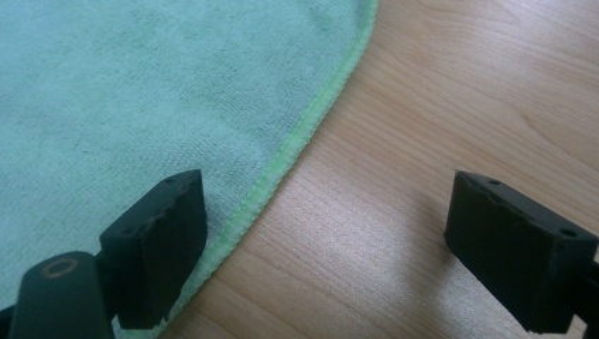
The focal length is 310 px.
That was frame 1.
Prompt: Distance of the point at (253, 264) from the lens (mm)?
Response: 98

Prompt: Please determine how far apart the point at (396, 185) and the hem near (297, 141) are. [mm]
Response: 39

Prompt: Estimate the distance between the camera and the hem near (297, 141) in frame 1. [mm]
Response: 114

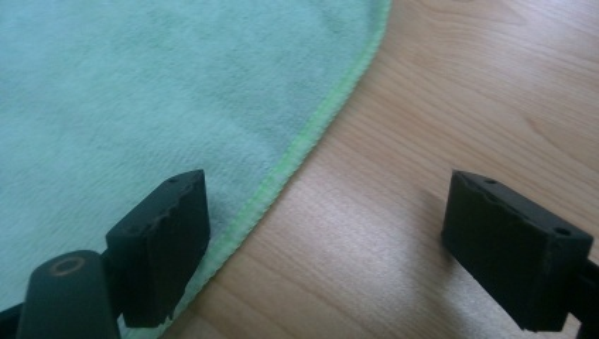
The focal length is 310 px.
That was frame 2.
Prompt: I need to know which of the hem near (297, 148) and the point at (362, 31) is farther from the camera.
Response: point at (362, 31)

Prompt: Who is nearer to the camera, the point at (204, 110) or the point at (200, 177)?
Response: point at (200, 177)

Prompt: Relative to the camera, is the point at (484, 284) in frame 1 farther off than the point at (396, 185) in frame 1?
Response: No

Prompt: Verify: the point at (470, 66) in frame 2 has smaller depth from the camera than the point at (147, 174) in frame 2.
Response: No

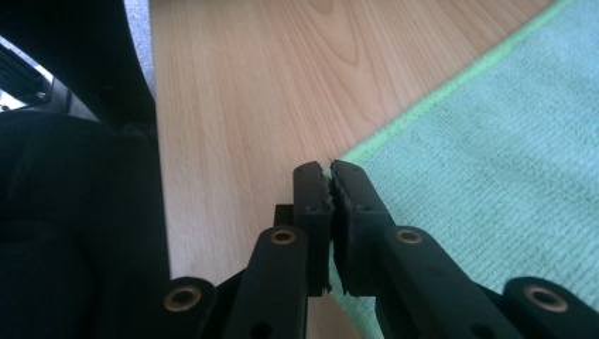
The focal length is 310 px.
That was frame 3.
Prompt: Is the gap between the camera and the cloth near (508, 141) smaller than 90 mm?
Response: No

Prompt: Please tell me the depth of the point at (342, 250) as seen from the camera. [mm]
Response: 81

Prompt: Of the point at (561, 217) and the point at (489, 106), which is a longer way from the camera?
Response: point at (489, 106)

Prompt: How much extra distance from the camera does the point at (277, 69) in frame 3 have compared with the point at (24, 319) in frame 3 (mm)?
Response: 49

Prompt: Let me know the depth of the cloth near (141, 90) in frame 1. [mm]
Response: 106

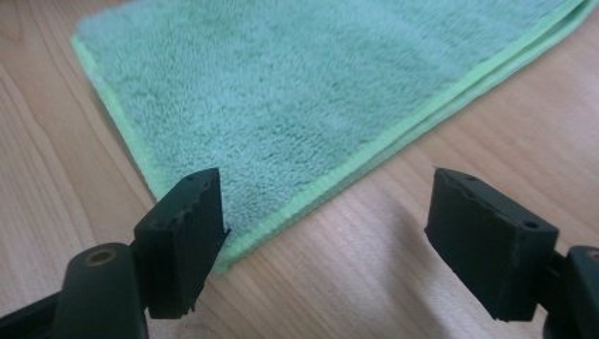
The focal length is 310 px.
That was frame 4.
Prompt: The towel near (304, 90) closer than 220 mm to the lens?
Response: Yes

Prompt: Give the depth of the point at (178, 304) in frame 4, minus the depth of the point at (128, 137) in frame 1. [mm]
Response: -35

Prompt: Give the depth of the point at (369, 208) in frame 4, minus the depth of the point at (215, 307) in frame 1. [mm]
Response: 24

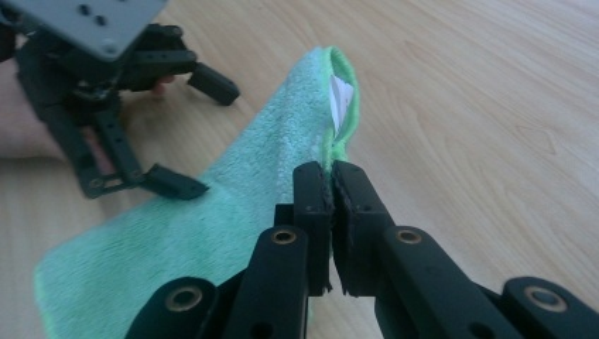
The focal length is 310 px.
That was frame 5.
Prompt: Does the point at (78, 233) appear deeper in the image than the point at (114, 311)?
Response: Yes

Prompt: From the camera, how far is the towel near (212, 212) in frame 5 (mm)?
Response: 214

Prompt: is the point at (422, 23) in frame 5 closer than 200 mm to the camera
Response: No

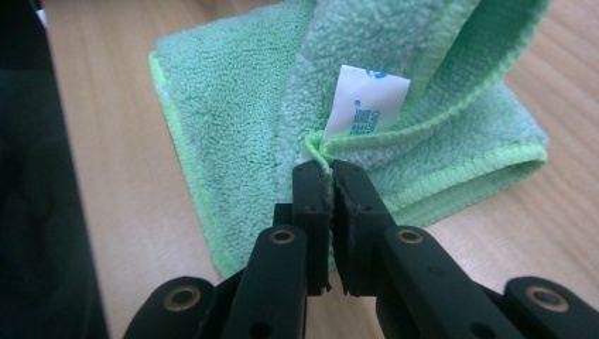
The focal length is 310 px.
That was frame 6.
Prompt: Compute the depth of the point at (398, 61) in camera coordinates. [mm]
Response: 91

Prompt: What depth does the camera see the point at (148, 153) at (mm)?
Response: 146

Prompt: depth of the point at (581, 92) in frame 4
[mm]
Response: 139

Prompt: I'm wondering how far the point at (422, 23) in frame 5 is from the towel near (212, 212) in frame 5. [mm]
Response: 269

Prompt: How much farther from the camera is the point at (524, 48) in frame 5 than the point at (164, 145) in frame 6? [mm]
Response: 128

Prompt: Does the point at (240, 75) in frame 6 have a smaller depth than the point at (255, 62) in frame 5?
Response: Yes

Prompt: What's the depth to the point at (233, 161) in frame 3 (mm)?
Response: 136

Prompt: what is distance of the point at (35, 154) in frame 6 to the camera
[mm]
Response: 169

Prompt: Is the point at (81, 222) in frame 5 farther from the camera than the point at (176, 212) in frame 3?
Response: Yes

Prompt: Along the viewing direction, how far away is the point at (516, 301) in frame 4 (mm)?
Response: 64

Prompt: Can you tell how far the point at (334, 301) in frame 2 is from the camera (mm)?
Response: 95

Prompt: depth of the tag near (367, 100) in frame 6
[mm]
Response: 94

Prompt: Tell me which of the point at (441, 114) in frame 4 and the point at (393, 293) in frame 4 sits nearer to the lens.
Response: point at (393, 293) in frame 4

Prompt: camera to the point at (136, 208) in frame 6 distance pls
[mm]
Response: 136

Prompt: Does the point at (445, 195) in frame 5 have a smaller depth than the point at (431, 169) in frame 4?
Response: No

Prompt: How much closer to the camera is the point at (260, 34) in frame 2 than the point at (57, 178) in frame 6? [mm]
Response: 27

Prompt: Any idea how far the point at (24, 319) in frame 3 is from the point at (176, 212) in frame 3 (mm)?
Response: 60

